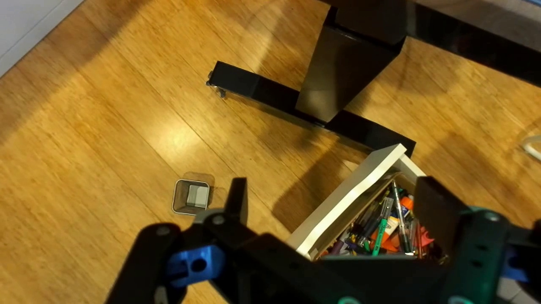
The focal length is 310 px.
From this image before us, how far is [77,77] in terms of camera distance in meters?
1.000

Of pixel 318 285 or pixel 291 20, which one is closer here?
pixel 318 285

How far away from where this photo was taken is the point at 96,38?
3.311 ft

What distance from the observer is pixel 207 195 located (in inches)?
38.21

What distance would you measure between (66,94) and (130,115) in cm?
21.8

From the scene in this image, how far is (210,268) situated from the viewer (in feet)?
0.380

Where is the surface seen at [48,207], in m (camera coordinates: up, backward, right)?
(-0.168, -0.970, -0.702)

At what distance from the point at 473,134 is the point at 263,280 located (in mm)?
1111

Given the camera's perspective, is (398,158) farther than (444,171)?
No

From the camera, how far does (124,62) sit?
100.3 centimetres

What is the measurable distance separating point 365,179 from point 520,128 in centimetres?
77.6

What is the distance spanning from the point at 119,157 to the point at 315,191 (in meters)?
0.626

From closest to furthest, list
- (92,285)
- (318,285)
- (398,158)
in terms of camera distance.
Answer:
(318,285), (398,158), (92,285)

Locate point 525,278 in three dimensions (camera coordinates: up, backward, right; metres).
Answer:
(-0.046, -0.114, 0.092)

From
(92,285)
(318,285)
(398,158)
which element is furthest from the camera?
(92,285)

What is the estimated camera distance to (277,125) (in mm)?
989

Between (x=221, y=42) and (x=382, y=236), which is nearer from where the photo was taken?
(x=382, y=236)

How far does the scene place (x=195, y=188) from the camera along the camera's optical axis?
97.8 cm

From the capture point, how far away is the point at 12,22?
915 mm

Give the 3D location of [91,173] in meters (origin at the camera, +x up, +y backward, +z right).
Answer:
(-0.060, -0.976, -0.571)

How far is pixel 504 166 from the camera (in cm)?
98.0

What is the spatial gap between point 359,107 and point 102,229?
89.5 cm

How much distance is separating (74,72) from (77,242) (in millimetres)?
539
